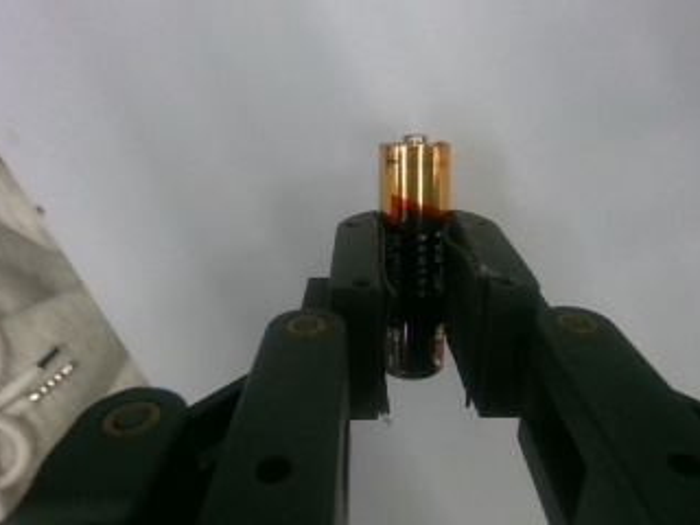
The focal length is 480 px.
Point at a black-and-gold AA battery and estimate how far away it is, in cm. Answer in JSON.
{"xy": [414, 158], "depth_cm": 8.2}
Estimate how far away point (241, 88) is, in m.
0.12
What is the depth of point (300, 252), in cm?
12.3
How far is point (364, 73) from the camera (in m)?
0.11
